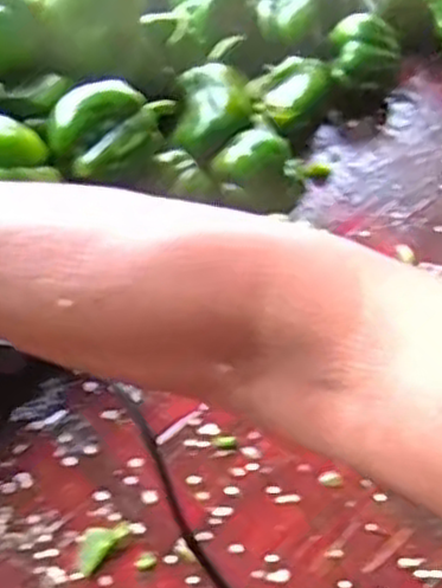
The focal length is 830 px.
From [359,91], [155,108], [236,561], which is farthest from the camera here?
[359,91]

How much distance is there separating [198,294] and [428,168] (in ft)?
1.822

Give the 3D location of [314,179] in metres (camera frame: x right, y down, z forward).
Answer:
(0.087, -0.105, 0.772)

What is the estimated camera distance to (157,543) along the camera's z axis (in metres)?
0.538

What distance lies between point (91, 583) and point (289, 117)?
45.3 centimetres

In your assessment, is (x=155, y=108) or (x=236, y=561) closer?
(x=236, y=561)

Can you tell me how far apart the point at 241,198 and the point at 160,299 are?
419 millimetres

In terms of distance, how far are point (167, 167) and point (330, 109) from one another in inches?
8.32

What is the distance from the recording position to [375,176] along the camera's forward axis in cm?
77.2

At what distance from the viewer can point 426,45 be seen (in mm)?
875

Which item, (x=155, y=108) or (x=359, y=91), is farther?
(x=359, y=91)

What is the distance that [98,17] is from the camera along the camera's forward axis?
704 millimetres

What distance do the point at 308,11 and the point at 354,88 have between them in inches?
3.28

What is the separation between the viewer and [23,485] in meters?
0.565

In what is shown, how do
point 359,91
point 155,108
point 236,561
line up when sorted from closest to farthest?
1. point 236,561
2. point 155,108
3. point 359,91

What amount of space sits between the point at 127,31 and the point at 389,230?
0.276 m

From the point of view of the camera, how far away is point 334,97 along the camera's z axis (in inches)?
32.12

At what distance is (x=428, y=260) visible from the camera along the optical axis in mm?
702

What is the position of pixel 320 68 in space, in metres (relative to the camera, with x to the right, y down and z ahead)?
(0.094, -0.210, 0.791)

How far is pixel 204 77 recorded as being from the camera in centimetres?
73.6

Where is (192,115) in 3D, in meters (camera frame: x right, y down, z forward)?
(-0.023, -0.151, 0.728)

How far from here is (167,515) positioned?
55.0cm
